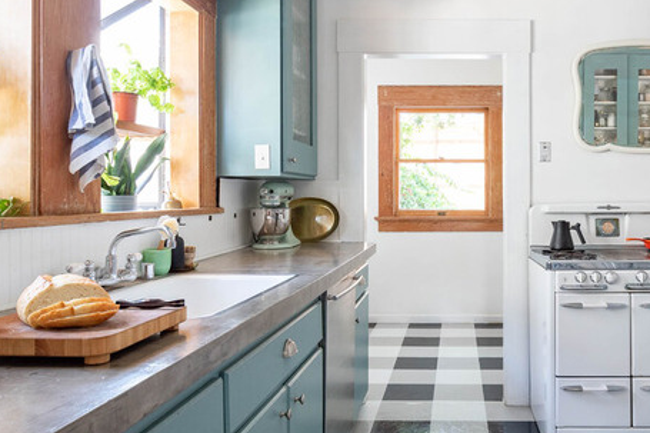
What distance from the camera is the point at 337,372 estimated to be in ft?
7.09

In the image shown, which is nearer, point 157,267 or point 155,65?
point 157,267

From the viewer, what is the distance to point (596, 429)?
2301 millimetres

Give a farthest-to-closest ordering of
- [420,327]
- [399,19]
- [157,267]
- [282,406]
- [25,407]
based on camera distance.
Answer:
1. [420,327]
2. [399,19]
3. [157,267]
4. [282,406]
5. [25,407]

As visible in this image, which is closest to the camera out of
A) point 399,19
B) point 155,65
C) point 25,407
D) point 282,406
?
point 25,407

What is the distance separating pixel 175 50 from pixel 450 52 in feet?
4.62

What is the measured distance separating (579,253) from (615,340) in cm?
45

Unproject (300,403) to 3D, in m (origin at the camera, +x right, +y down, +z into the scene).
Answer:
(-0.06, 0.54, 1.65)

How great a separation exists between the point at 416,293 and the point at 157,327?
4048mm

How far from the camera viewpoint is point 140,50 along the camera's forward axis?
2.44 m

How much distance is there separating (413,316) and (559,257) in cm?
262

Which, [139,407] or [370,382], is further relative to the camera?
[370,382]

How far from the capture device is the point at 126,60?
2.20 meters

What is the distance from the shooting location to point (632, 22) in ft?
9.18

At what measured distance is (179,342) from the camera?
3.41ft

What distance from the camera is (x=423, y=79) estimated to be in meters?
4.77

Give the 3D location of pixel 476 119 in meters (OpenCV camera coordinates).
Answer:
(1.37, -0.87, 4.83)

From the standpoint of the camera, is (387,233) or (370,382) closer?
(370,382)

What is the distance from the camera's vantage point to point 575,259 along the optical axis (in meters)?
2.34

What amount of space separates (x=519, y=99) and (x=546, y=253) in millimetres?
881

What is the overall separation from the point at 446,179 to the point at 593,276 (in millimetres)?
2690

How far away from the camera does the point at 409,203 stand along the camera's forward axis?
4.98 meters

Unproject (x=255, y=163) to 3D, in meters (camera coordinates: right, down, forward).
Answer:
(-0.30, -0.24, 2.59)
